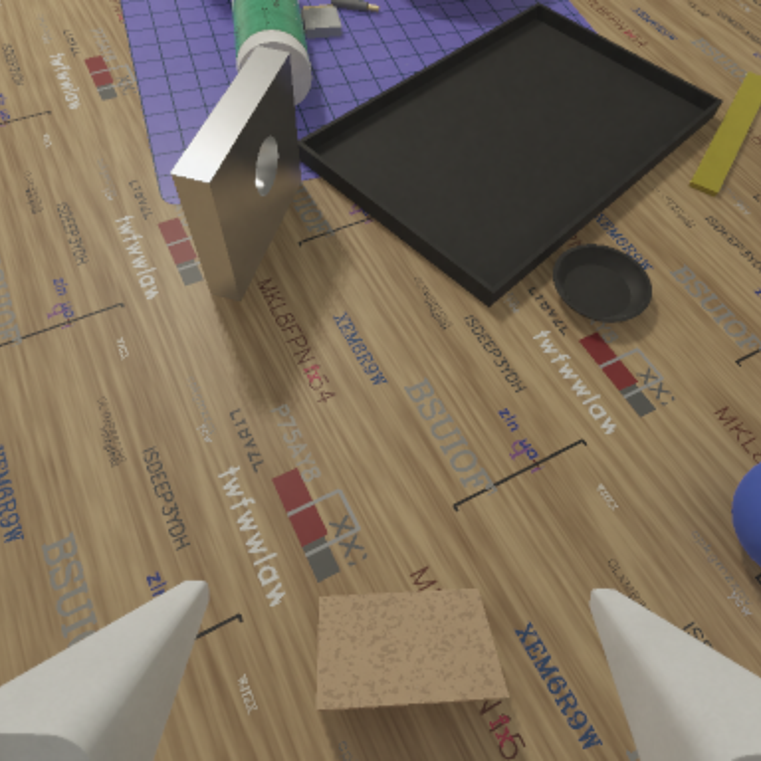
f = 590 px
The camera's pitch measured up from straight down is 30 degrees.
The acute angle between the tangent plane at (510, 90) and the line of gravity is 90 degrees.
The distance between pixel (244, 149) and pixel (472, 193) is 180 millimetres.
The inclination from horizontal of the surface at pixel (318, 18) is 0 degrees.
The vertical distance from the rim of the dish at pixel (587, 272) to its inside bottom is 9 millimetres.
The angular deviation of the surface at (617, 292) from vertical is 89 degrees.
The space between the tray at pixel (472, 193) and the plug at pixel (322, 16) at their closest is 97 millimetres.
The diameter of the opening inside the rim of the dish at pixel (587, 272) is 60 millimetres.
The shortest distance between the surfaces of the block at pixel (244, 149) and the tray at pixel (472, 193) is 14 millimetres.
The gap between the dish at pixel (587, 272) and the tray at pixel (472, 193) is 9 millimetres.
